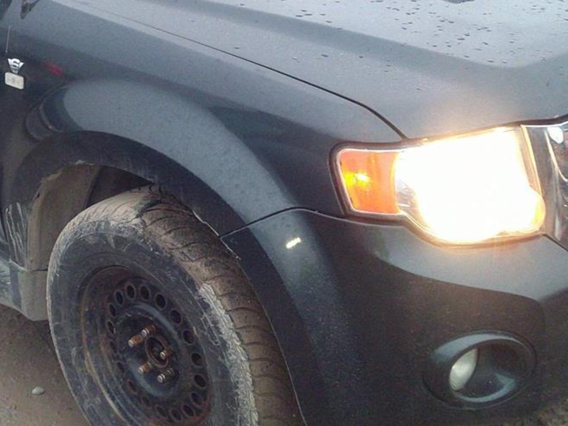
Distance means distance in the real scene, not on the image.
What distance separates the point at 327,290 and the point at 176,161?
448 mm

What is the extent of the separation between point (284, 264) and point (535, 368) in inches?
22.7

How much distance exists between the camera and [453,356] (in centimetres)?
212

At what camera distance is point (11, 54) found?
2.58m

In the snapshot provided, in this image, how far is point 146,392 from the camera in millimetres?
2643

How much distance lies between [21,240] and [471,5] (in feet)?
4.63

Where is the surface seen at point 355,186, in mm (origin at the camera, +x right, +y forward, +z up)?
(148, 2074, 56)

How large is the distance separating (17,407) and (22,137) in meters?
0.93

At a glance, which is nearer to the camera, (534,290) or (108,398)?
(534,290)

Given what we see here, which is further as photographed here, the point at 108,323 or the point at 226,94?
the point at 108,323

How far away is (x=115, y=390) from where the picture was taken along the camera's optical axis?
2.73 metres

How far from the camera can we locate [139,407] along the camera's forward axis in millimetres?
2697

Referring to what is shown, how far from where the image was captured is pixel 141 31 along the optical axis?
2376 millimetres

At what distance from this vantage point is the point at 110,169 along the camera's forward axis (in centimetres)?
262

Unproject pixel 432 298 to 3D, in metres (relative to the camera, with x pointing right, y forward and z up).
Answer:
(0.30, 2.08, -0.17)

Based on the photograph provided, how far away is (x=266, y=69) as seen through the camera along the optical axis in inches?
85.9

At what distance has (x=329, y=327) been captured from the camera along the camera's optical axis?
213cm

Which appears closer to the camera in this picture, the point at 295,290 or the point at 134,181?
the point at 295,290

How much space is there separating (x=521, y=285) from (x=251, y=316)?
1.96 feet

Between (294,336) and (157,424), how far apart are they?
0.68 meters

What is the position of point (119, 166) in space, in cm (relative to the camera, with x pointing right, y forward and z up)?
(-40, 239, 11)
